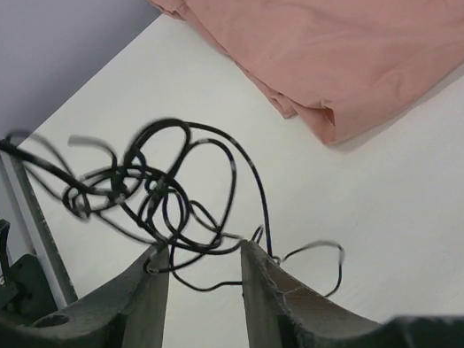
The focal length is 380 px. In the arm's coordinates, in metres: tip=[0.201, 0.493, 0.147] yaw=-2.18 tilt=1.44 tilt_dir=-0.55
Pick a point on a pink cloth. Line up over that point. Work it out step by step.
Pink cloth: pixel (343, 52)
Where the gripper would land: (287, 322)
Gap right in the picture ≈ 0.075 m
Gap up in the picture ≈ 0.195 m
Picture right, in the arm's axes = (cos(yaw), sin(yaw)) = (cos(-2.18), sin(-2.18)) = (-0.572, -0.820)
Picture up, in the arm's axes = (-sin(yaw), cos(yaw)) = (0.820, -0.572)
Move = gap right * picture right + gap up * picture up = 0.075 * (-0.572, -0.820) + 0.195 * (0.820, -0.572) = (0.117, -0.173) m
Goal = tip + move = (0.201, 0.493) + (0.117, -0.173) = (0.318, 0.320) m
Distance to move = sqrt(0.117^2 + (-0.173)^2) = 0.209 m
Lined up to begin with (within 0.02 m)? 0.209 >= 0.02, so no
